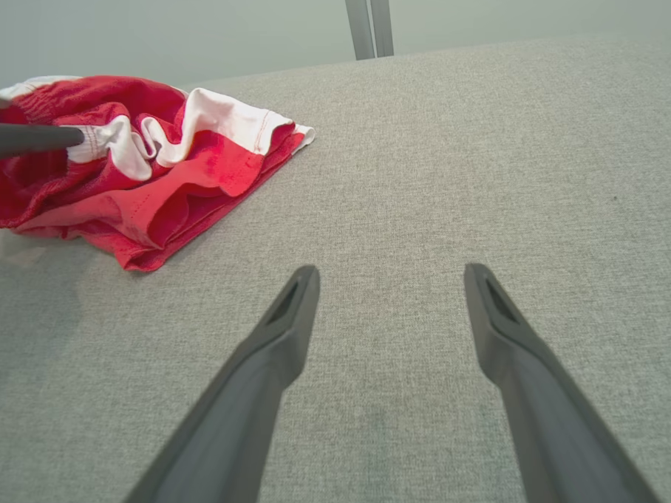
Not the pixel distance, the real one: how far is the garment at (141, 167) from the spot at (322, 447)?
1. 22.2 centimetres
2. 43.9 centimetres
1. 22.2 centimetres
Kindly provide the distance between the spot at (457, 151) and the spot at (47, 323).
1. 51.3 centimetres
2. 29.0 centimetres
2. 29.0 centimetres
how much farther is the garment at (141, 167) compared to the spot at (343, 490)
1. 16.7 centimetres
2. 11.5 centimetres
2. 11.5 centimetres
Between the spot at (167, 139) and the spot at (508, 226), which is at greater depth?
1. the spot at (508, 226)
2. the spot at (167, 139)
2. the spot at (167, 139)
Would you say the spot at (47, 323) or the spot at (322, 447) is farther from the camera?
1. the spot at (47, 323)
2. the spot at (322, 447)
1. the spot at (47, 323)
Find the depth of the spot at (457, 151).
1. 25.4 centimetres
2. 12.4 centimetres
1. 25.4 centimetres
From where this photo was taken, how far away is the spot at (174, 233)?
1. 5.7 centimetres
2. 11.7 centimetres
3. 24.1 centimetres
3. 24.1 centimetres
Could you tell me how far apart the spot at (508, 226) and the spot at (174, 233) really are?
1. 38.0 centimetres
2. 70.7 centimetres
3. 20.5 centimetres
3. 20.5 centimetres
